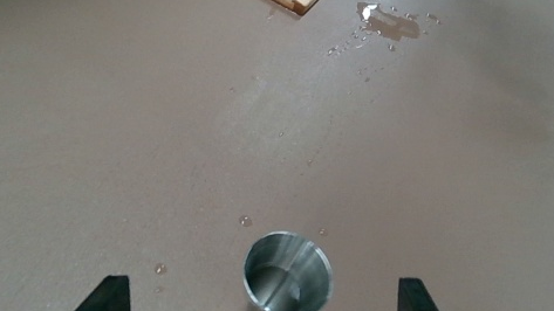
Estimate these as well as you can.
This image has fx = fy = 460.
In gripper-forward terms, how far away is the steel jigger seen at (285, 280) from the tips (metres)? Return JSON.
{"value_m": 0.088}
State the lateral offset of the steel jigger seen at (285, 280) with respect to the gripper tips. In metres, please. Return JSON. Use signs: + is right.
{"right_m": 0.005}
